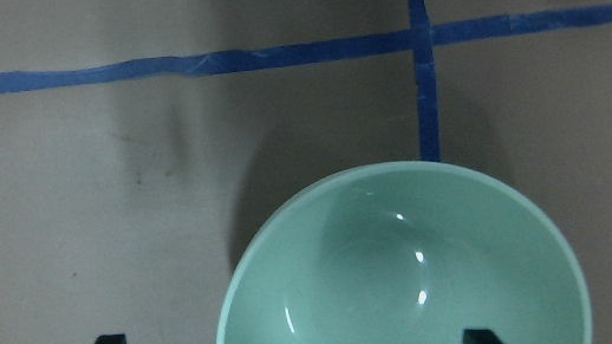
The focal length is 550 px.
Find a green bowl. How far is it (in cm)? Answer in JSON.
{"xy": [357, 290], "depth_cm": 27.5}
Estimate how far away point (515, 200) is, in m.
0.21
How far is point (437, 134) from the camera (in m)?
0.27
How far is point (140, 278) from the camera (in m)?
0.28
